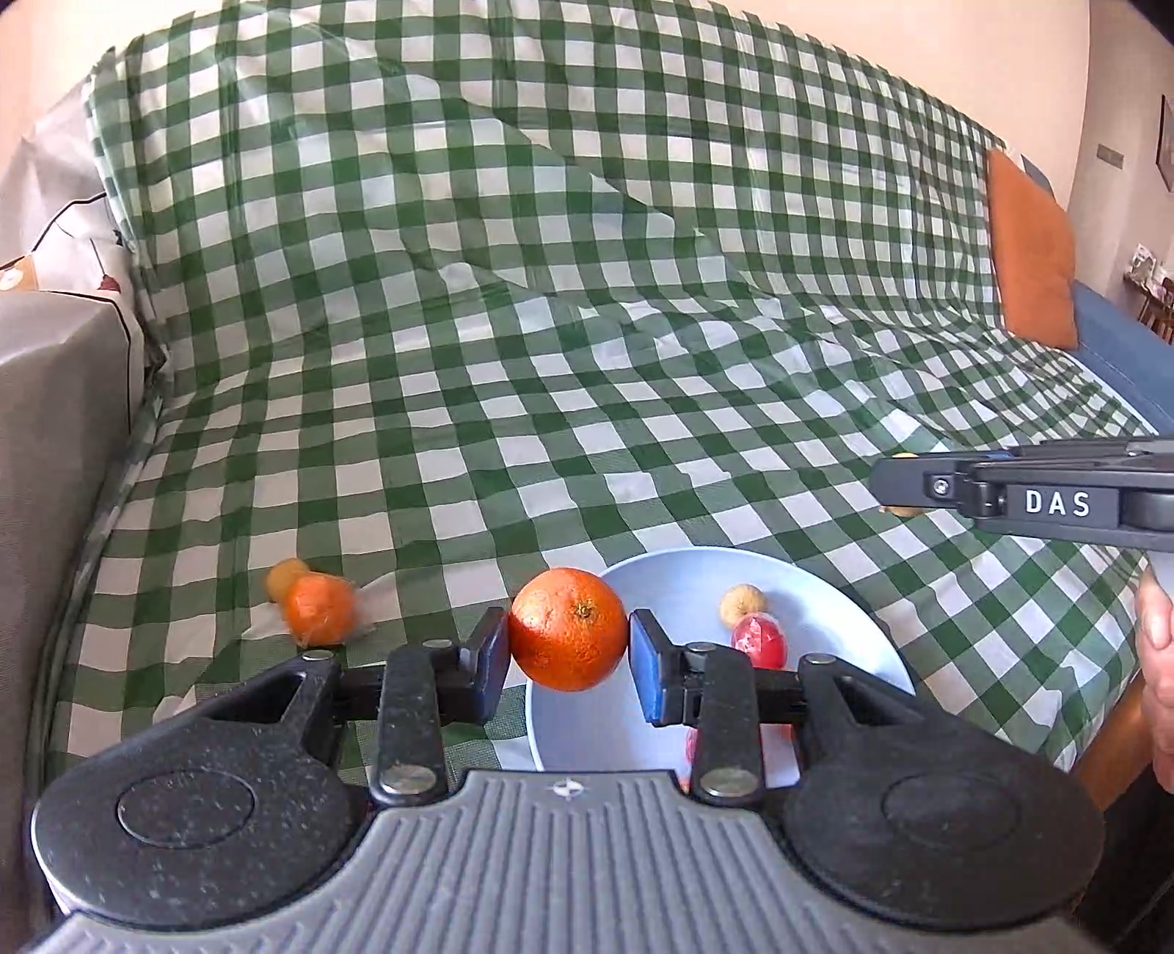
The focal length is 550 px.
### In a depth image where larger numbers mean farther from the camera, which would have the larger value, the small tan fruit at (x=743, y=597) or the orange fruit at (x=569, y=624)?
The small tan fruit

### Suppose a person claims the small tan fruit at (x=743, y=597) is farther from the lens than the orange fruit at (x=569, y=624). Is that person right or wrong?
Right

